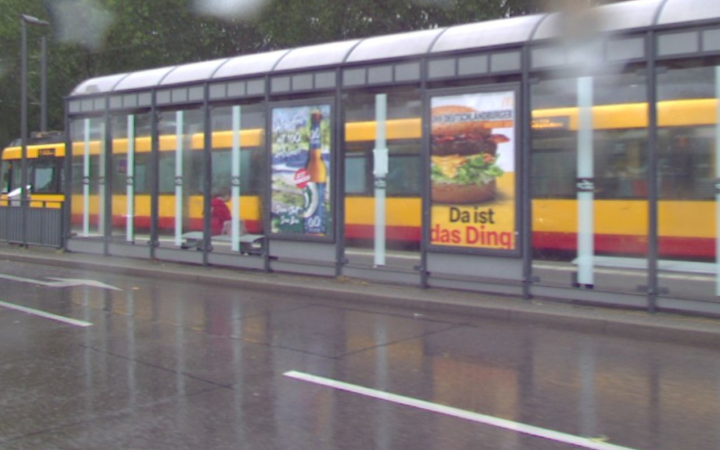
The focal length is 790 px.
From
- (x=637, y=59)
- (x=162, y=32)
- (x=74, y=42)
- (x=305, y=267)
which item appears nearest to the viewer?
(x=637, y=59)

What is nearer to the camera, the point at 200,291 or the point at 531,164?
the point at 531,164

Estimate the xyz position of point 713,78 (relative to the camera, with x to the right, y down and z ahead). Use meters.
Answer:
(4.04, -1.63, 8.87)

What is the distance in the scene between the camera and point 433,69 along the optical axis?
9.21 m

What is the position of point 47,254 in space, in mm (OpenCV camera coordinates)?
(-5940, 528, 15294)

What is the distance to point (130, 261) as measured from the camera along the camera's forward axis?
13.9m

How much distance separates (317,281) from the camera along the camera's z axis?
10629mm

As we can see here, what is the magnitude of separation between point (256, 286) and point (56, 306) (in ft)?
20.4

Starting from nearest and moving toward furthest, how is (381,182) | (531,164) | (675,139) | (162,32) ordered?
(531,164) → (381,182) → (675,139) → (162,32)

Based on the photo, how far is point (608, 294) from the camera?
7980mm

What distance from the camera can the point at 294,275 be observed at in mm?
11094

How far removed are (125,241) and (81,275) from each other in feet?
10.3

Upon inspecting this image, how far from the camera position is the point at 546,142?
840cm

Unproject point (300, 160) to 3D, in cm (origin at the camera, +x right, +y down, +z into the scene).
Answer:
(-80, -85, 1072)

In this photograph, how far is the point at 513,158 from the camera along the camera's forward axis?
857 centimetres

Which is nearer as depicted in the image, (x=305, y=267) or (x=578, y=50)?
(x=578, y=50)

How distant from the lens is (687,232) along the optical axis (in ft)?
45.3

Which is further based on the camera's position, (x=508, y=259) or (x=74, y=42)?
(x=74, y=42)

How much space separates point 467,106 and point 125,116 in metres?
8.91

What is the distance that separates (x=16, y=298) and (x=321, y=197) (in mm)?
8436

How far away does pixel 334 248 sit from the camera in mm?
10411

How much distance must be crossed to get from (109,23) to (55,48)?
7.81 meters

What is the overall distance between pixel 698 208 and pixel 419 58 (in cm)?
696
